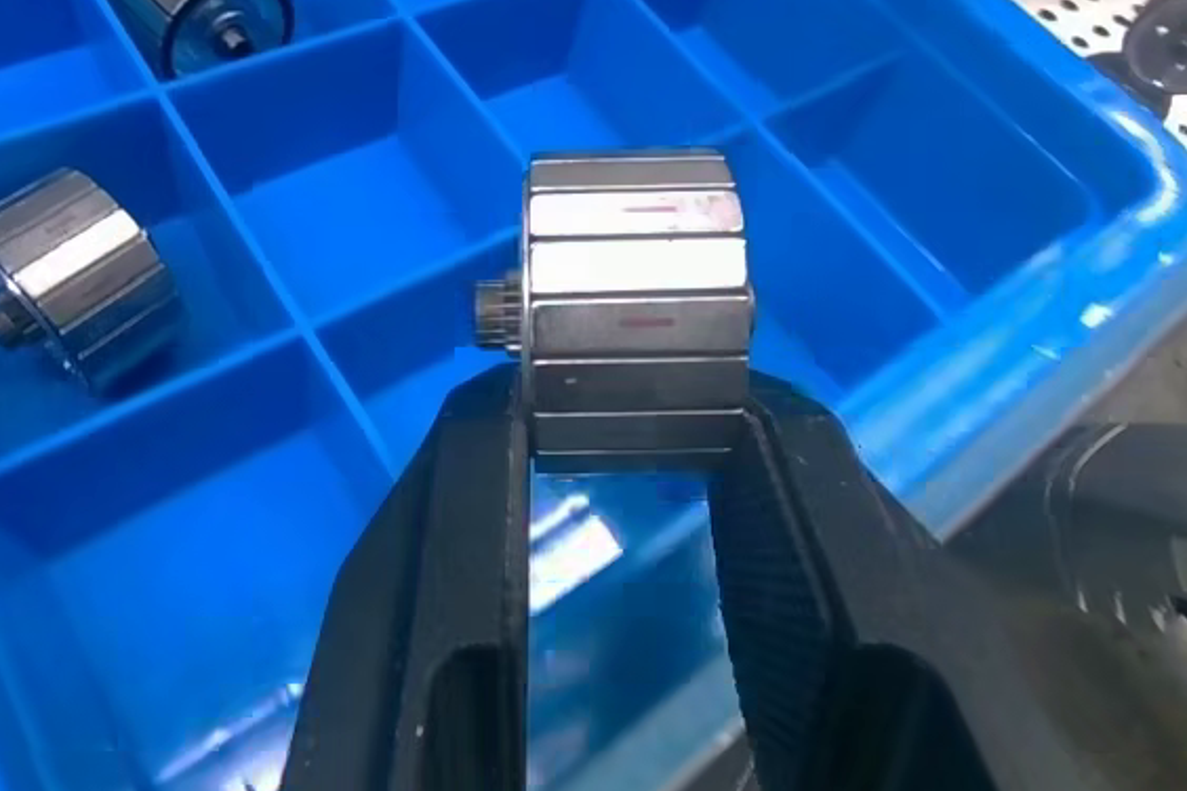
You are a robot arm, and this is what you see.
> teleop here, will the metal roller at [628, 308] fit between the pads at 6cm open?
yes
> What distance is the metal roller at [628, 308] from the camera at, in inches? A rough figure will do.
3
